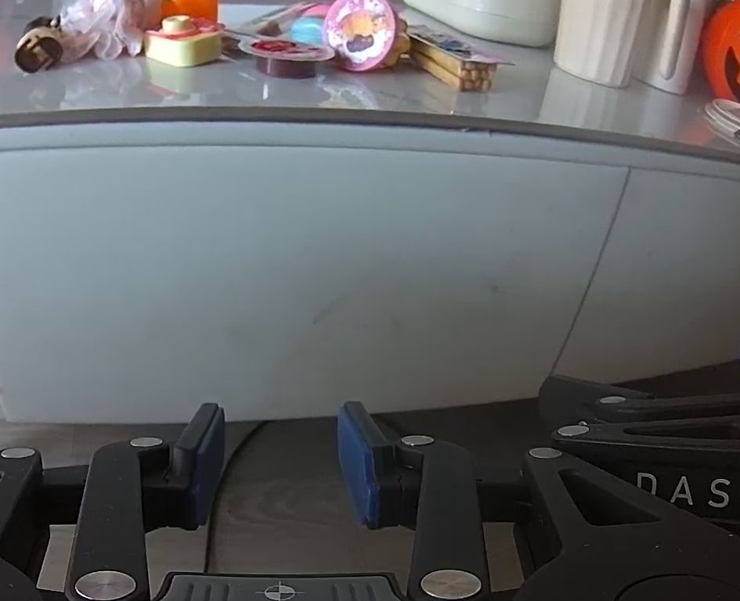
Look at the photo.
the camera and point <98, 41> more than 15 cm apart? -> Yes
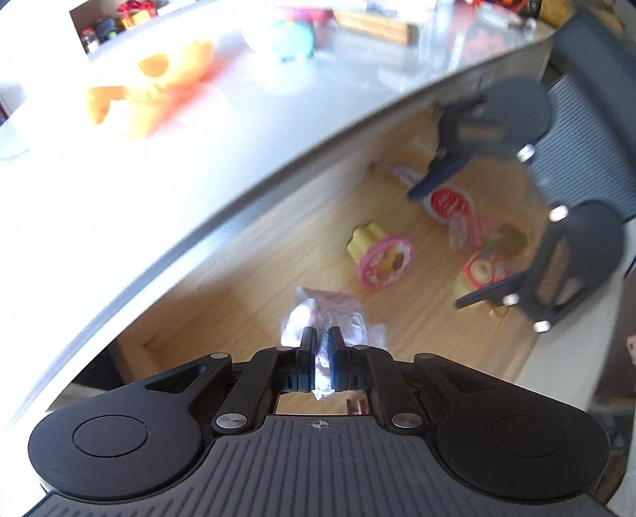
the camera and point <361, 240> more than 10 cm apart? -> Yes
